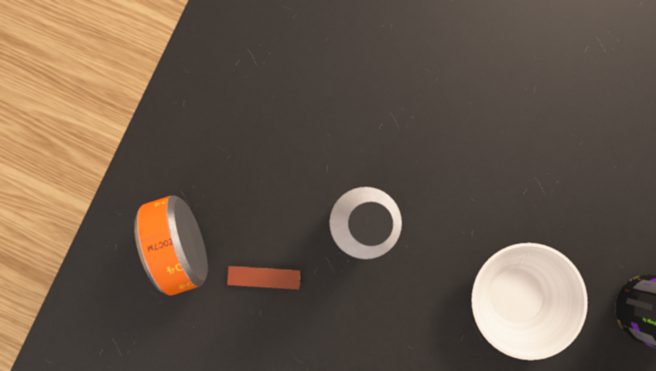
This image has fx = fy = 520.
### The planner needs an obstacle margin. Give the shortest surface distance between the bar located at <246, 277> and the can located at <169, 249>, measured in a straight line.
Roughly 21 millimetres

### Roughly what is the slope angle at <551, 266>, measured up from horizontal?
Roughly 53°

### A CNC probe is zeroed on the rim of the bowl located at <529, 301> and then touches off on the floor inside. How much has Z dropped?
Roughly 32 millimetres

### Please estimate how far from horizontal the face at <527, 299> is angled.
Roughly 0°

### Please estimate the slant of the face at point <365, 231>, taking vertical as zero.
Roughly 90°

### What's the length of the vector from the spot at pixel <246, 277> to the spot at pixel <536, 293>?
Roughly 280 millimetres

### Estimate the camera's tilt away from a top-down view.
Roughly 3°

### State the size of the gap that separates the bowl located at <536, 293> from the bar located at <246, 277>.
Roughly 161 millimetres

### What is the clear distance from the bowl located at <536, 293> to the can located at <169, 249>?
Roughly 241 millimetres

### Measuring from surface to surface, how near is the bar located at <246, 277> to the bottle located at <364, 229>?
Roughly 46 millimetres

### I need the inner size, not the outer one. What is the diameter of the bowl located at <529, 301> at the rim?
Roughly 98 millimetres

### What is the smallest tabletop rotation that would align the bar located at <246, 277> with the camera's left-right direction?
Roughly 4°

